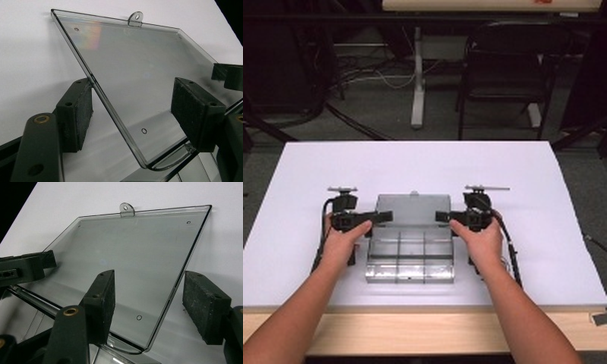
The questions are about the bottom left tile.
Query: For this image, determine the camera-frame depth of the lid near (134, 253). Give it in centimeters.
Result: 16.3
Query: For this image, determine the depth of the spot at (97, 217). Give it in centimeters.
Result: 22.7
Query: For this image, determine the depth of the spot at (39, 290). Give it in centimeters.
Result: 23.3
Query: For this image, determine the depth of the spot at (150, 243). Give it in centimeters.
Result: 15.6
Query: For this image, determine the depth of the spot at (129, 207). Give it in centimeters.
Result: 18.2
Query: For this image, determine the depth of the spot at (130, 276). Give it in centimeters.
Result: 15.5
